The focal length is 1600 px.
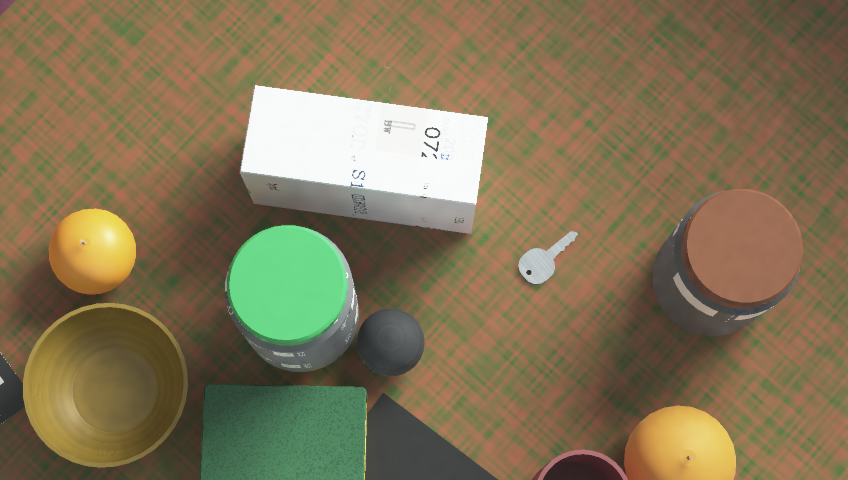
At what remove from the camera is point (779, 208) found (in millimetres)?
1059

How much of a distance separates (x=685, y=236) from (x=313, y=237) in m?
0.245

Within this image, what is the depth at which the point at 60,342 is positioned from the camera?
1.141m

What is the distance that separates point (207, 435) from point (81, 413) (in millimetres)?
98

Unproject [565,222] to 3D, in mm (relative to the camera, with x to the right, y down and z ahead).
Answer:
(105, -13, 1184)

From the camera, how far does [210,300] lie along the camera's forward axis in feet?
3.844

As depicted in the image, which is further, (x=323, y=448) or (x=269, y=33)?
(x=269, y=33)

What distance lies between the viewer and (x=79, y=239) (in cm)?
112.2

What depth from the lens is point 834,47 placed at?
1212 mm

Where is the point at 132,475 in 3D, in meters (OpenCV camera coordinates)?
(-0.209, 0.168, 1.146)

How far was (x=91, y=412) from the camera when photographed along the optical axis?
1.151 meters

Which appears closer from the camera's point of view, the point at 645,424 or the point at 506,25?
the point at 645,424

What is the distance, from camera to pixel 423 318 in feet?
3.838

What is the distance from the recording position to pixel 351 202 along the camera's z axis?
44.64 inches

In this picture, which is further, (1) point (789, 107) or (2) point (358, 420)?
(1) point (789, 107)

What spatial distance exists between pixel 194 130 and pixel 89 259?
0.137 metres

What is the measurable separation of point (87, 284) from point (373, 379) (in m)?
0.215
